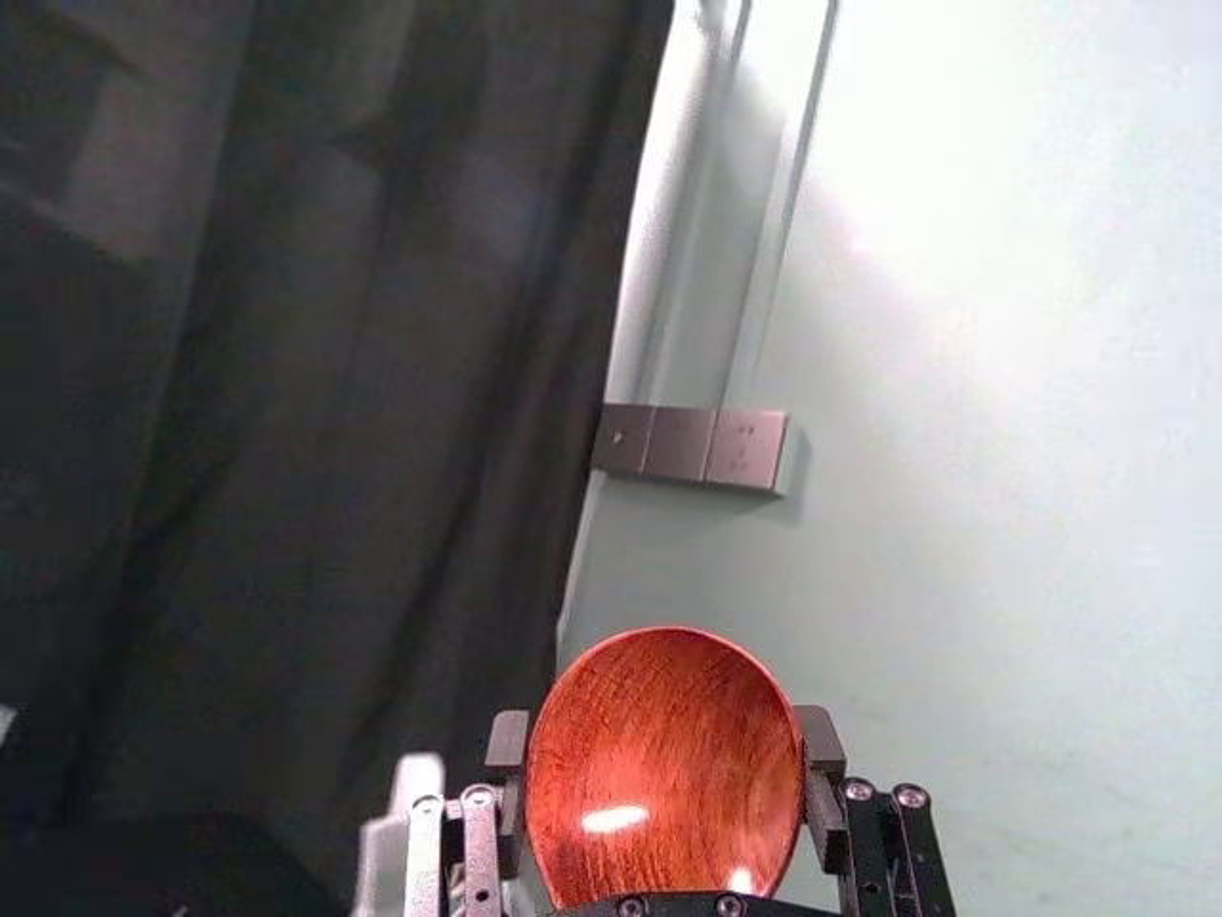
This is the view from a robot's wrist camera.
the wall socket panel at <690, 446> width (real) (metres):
0.087
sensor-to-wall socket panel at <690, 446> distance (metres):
0.855
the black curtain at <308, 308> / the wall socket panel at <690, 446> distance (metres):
0.437
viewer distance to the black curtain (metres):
0.785
